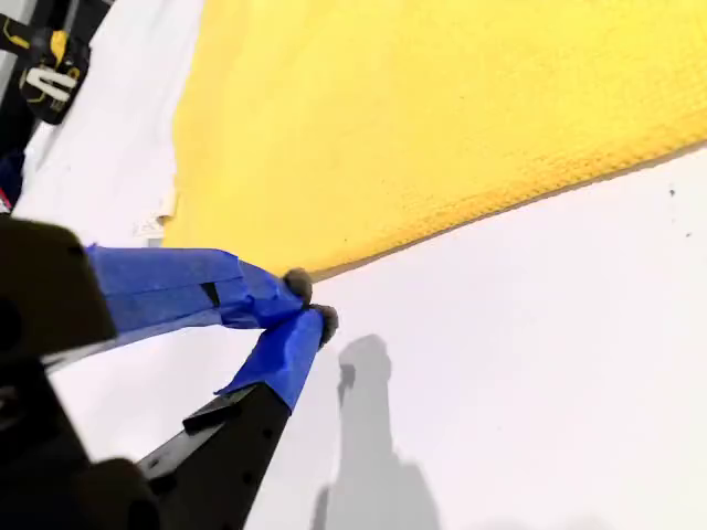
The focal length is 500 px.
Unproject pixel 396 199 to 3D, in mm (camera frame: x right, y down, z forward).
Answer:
(13, -22, 167)

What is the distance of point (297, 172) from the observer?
0.215 metres

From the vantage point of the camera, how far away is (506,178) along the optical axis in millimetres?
136

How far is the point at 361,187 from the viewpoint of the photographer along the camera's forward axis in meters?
0.181

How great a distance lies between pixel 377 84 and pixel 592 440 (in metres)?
0.139

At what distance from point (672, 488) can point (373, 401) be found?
0.080 meters

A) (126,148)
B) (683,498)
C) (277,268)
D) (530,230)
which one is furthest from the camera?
(126,148)

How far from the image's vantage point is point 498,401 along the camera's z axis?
0.407 ft

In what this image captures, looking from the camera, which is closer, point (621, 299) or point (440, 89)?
point (621, 299)

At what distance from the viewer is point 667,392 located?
9.9cm

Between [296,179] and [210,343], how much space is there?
0.283ft

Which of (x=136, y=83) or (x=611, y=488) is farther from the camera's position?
(x=136, y=83)

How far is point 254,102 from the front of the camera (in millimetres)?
264

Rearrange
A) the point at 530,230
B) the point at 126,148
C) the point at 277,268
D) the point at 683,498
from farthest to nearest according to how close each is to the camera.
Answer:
the point at 126,148, the point at 277,268, the point at 530,230, the point at 683,498

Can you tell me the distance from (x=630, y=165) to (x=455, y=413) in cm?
7.4

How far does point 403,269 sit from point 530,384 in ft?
0.176

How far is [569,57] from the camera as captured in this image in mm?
133

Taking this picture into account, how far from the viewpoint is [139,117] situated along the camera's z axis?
0.435 m

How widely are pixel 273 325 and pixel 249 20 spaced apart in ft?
0.780

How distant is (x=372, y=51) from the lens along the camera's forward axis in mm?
195

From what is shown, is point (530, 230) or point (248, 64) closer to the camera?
point (530, 230)

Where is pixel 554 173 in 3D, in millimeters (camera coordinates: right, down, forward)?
(49, -23, 126)

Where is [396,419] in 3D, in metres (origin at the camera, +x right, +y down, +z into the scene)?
(0.011, 0.045, 0.145)
